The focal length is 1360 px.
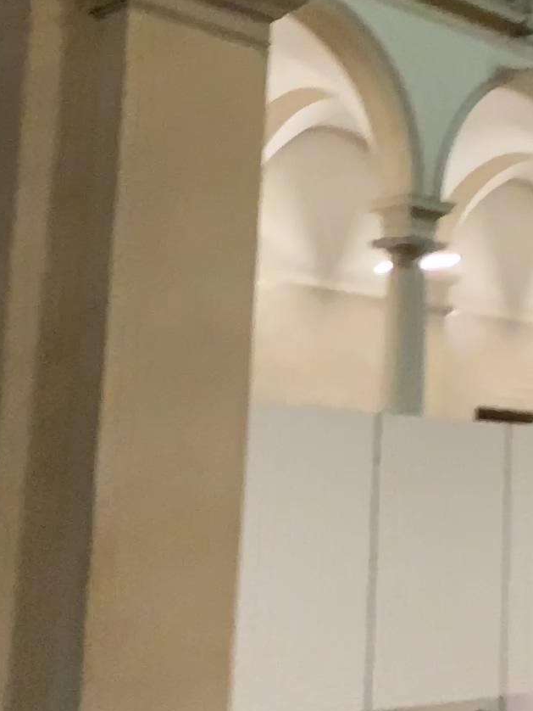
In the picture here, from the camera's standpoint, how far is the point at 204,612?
4243 millimetres

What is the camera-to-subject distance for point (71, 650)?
4030 mm

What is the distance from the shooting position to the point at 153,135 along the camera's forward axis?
4.23m

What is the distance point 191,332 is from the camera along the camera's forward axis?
4254 millimetres

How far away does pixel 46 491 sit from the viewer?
162 inches

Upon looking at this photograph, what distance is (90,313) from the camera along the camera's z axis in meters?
4.15

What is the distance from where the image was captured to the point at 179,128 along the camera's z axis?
168 inches

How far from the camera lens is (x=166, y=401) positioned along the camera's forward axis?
13.8 ft
